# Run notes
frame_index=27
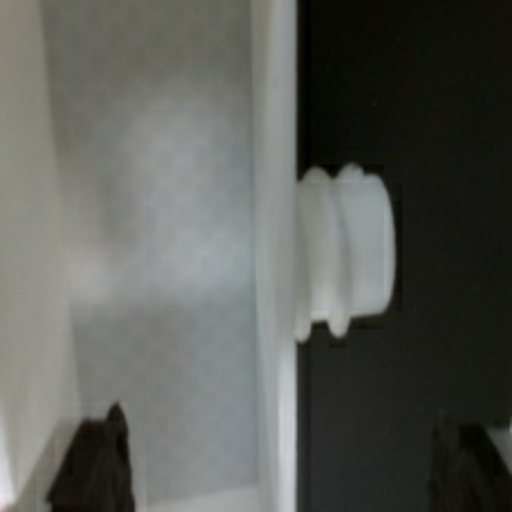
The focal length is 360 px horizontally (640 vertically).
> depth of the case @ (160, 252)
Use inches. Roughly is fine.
5 inches.
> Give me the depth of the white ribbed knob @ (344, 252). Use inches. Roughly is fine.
3 inches.
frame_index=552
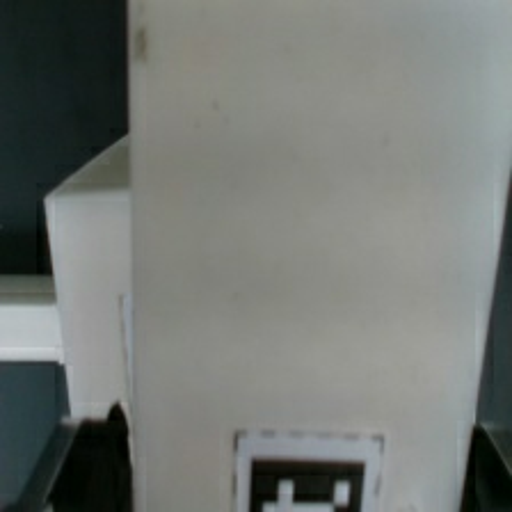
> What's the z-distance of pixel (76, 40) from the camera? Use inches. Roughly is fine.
8 inches.
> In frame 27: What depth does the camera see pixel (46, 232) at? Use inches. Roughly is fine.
4 inches.
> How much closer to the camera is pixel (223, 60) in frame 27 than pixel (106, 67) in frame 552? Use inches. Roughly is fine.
4 inches.
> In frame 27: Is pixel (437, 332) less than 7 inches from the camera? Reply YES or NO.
YES.
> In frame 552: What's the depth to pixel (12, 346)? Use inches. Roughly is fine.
8 inches.
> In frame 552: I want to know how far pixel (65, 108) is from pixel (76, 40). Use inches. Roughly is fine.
1 inch.
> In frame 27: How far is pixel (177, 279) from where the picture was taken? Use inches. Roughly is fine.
5 inches.
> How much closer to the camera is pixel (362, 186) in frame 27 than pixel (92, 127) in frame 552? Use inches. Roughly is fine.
5 inches.
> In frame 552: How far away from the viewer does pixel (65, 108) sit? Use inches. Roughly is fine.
9 inches.
